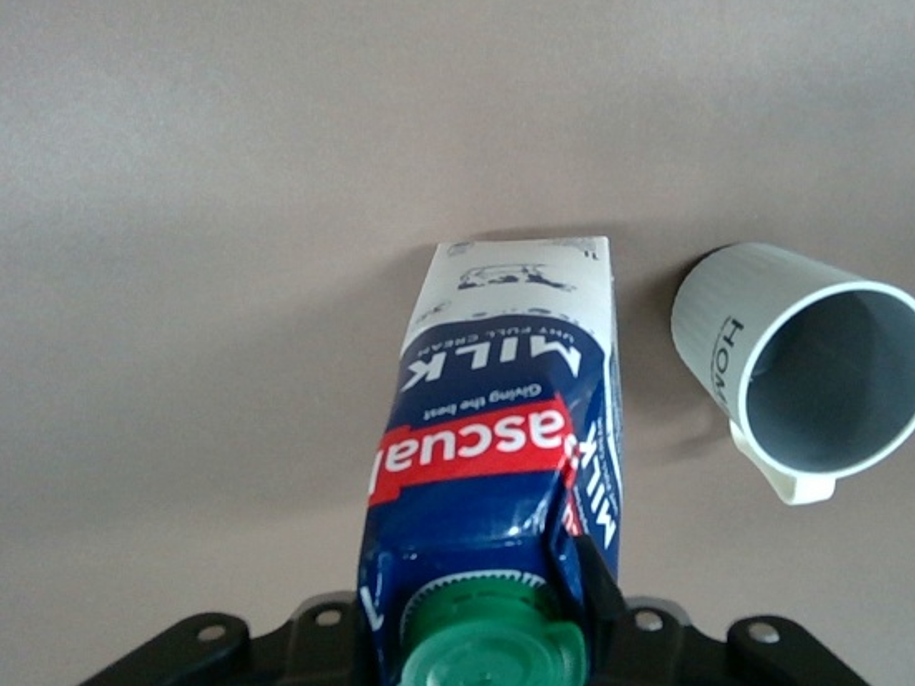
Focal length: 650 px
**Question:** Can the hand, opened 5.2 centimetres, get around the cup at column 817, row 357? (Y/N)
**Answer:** N

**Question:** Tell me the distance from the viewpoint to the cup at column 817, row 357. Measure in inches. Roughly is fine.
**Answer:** About 12 inches

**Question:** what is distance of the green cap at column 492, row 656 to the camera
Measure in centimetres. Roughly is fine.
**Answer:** About 12 centimetres

